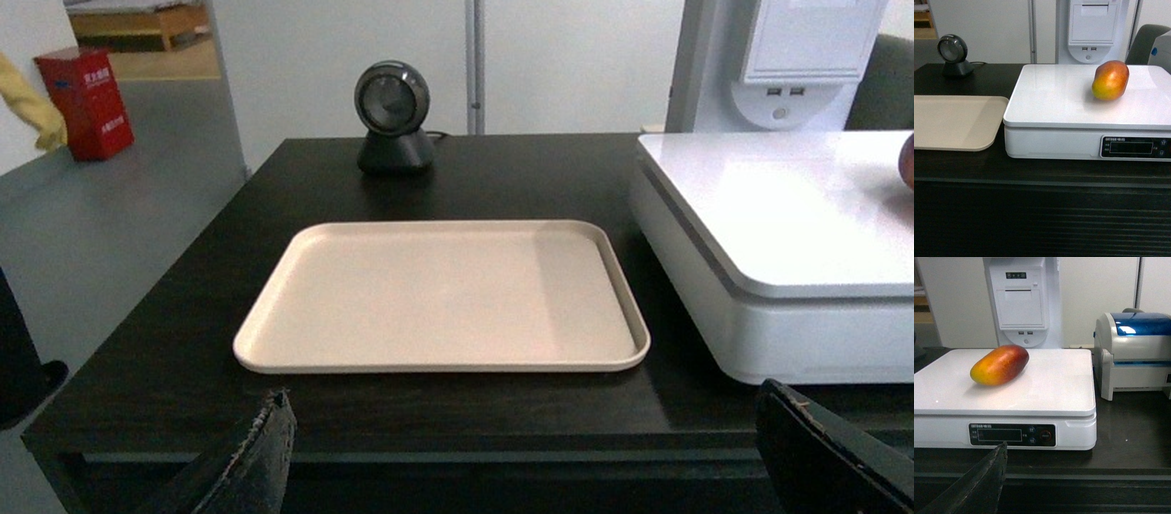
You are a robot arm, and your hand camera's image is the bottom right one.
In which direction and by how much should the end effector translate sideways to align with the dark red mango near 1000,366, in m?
Just about 0.141 m left.
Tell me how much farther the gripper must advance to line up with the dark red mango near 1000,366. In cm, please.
27.4 cm along the approach axis.
